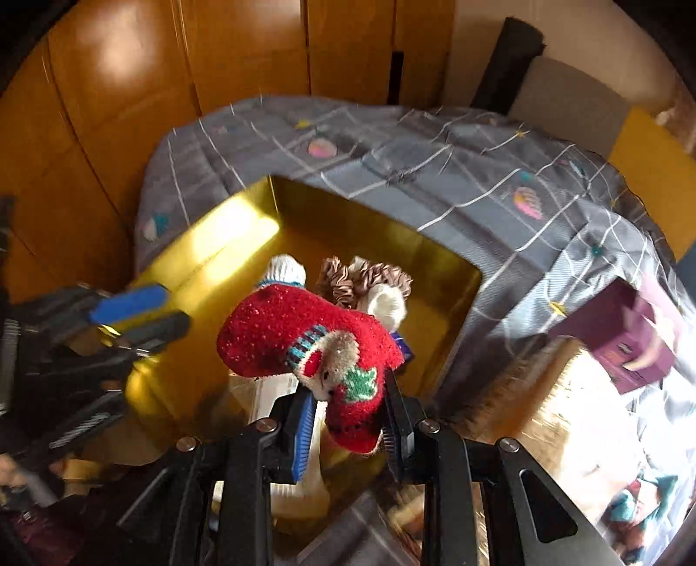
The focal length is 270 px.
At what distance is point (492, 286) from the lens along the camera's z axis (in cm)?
26.7

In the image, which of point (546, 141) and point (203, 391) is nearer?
point (203, 391)

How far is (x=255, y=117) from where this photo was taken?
553mm

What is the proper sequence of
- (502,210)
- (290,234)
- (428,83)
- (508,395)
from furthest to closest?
(428,83), (502,210), (290,234), (508,395)

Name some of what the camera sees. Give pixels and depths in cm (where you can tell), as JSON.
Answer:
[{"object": "purple box", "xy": [627, 344]}, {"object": "open gold box", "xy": [218, 244], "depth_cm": 29.8}]

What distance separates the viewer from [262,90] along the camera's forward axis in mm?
634

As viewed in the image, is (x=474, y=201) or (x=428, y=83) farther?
(x=428, y=83)

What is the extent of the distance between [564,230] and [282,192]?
46.0cm

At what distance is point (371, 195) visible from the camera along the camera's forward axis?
35.6 centimetres

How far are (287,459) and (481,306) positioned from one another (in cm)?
25.1

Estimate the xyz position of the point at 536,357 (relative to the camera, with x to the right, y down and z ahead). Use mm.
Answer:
(142, 40, 159)

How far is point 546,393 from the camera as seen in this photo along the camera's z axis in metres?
0.114

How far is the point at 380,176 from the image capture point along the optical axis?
380mm

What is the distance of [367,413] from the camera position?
9.3 centimetres

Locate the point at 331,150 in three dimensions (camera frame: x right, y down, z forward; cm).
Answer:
(-2.6, -27.4, 42.3)

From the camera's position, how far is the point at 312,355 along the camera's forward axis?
100 millimetres

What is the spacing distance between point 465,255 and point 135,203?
93.7 centimetres

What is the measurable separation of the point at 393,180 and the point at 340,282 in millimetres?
235
